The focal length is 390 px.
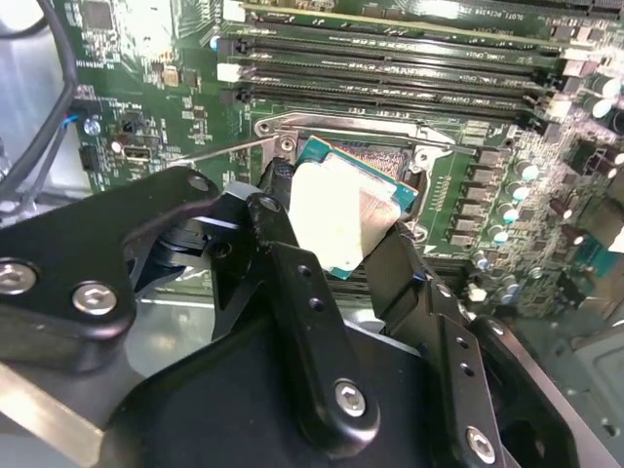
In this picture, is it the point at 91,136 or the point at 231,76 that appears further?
the point at 91,136

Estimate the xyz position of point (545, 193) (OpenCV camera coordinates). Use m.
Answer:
(0.131, -0.022, 0.214)

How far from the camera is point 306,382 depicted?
6.2cm

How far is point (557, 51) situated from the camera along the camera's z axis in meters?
0.169

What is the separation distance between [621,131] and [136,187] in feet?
0.725

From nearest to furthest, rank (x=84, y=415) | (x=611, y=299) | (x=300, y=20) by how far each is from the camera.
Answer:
(x=84, y=415)
(x=300, y=20)
(x=611, y=299)

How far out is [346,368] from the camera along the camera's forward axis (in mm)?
66

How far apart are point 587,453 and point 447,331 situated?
0.037 meters

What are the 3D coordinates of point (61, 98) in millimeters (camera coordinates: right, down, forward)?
(-108, -58, 167)

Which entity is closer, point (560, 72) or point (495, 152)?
point (560, 72)

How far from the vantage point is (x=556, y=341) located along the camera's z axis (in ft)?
0.795

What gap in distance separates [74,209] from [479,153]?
184 millimetres

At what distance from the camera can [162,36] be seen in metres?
0.172

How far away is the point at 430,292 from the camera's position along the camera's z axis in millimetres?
116

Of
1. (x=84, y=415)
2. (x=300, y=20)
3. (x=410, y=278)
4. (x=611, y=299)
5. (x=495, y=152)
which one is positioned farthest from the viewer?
(x=611, y=299)

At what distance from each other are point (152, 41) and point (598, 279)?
11.01 inches

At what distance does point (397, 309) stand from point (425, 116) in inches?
4.30

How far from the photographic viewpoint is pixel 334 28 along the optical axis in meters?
0.166

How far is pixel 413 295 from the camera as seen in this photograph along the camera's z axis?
11.8cm

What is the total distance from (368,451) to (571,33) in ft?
0.637

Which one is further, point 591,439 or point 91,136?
point 91,136

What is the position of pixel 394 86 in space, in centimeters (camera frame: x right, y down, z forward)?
(4.0, -6.9, 18.1)

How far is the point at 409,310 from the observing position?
11.6cm
